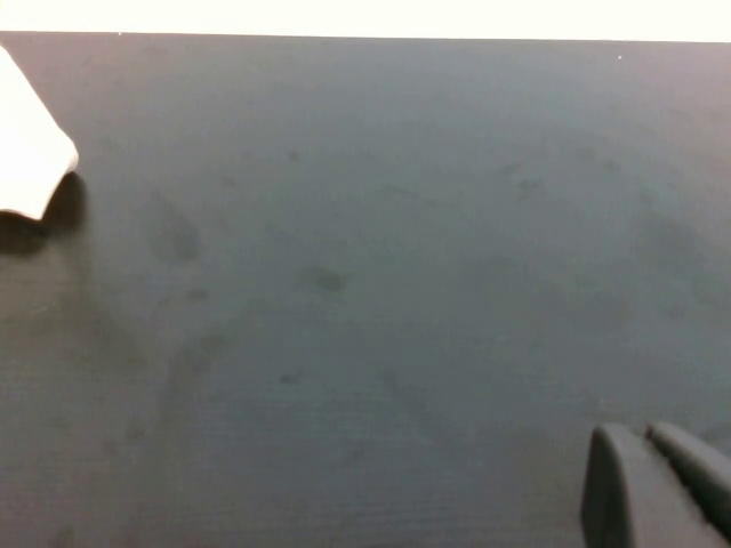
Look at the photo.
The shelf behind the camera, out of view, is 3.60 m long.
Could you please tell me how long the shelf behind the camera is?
3.60 m
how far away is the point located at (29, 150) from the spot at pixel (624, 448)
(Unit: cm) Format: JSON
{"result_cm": 35.1}
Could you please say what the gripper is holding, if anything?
The gripper doesn't appear to be holding anything.
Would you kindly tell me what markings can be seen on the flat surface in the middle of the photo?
It has faint, darker smudges and spots scattered across it.
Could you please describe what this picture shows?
A dark grey, smudged surface fills most of the view, with a bright white band along the top, part of a white object at the left edge, and dark gripper fingertips at the lower right.
